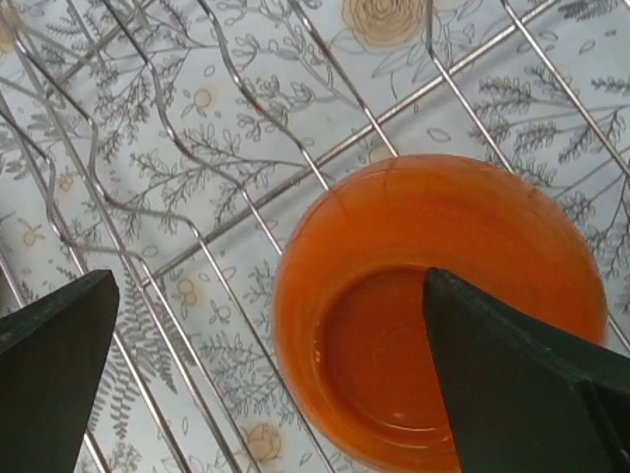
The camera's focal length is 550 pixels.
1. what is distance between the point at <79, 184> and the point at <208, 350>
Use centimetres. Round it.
about 11 centimetres
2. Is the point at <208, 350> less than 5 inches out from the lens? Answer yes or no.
no
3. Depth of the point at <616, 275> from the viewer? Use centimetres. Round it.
about 21 centimetres
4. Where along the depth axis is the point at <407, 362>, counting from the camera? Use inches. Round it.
about 6 inches
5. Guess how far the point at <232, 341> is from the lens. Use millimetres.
about 267 millimetres
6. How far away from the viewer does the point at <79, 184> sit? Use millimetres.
about 290 millimetres
